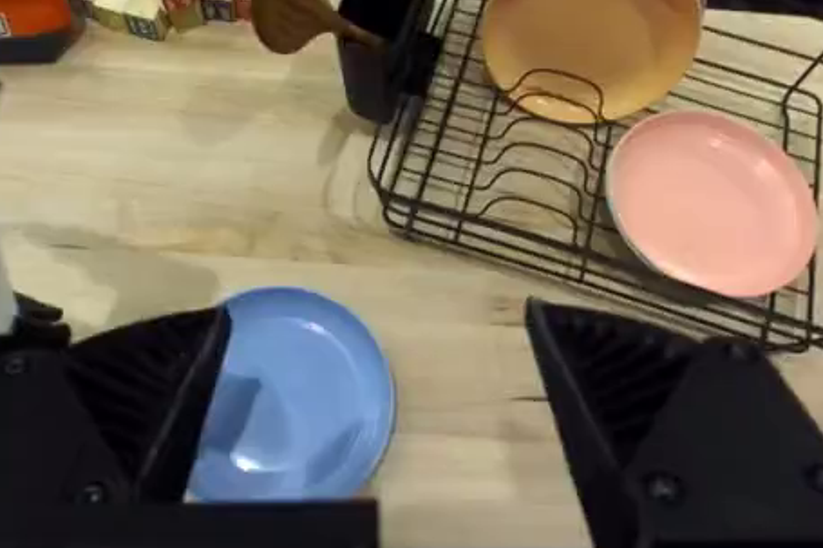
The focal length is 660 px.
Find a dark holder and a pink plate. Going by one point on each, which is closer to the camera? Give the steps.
Dark holder: at (386, 71), depth ≈ 51.6 cm
Pink plate: at (711, 201), depth ≈ 57.6 cm
Comparison: 51.6 < 57.6
Closer to the camera: dark holder
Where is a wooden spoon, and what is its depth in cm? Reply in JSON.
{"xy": [293, 13], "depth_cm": 42.8}
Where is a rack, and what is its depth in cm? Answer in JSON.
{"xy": [487, 174], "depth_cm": 60.2}
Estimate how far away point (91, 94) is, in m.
0.61
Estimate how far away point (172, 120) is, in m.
0.61
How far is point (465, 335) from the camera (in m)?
0.55
